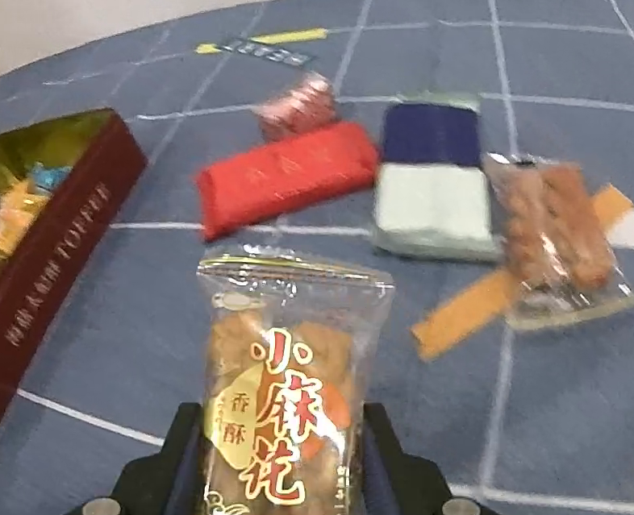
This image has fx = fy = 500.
(1) Which is closest to the camera between the spot at pixel (286, 376) and the spot at pixel (443, 264)?
Solution: The spot at pixel (286, 376)
(2) Tell me the distance between the camera and the spot at pixel (137, 230). Don't use digits.
Solution: Thirty centimetres
(3) is the spot at pixel (106, 105) further away than 80 centimetres from cam
(Y/N)
Solution: N
(4) For this image, determine the depth of the spot at pixel (337, 504). Don't use digits.
Solution: Ten centimetres
(5) Give me the depth of the spot at pixel (609, 411). Don't use digits.
Solution: Sixteen centimetres
